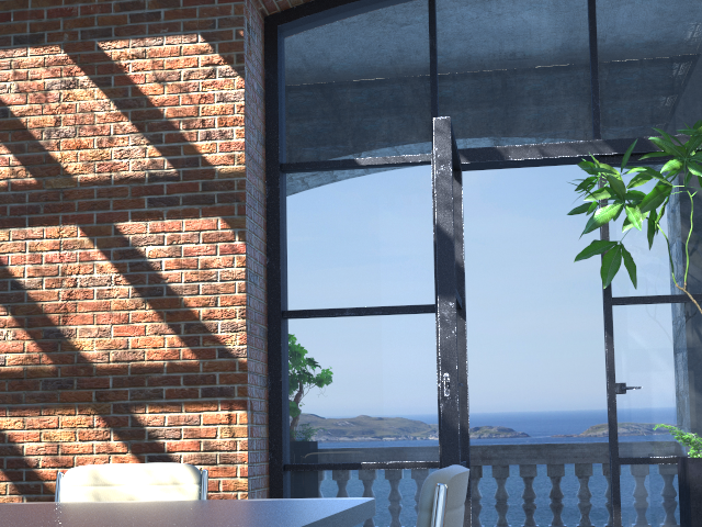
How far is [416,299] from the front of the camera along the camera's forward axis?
17.2 ft

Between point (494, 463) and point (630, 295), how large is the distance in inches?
141

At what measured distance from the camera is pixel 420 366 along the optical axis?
17.0 ft

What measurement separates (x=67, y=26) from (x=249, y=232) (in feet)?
4.90

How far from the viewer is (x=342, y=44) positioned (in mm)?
5580

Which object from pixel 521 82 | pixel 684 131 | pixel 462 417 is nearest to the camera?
pixel 684 131

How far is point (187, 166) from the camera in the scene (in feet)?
16.7

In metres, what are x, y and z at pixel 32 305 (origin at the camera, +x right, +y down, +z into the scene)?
(-1.65, 0.22, 5.12)

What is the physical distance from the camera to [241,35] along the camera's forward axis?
5173mm

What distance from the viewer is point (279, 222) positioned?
5376 mm

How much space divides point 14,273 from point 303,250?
152 cm

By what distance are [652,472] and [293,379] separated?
1.96m

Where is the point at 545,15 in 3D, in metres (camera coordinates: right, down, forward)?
(1.06, -1.34, 5.40)

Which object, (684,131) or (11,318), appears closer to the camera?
(684,131)

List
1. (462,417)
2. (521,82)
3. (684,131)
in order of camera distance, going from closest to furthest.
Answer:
(684,131), (462,417), (521,82)

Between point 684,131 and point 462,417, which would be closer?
point 684,131

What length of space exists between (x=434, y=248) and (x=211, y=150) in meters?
1.27

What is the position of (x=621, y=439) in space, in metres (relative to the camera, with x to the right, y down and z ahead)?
(1.40, 0.91, 4.92)

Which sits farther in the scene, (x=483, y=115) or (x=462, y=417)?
(x=483, y=115)

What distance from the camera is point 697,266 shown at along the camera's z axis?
16.5ft

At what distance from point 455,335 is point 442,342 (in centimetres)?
7

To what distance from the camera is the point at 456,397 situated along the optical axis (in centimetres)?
428

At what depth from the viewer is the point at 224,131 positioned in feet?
16.7
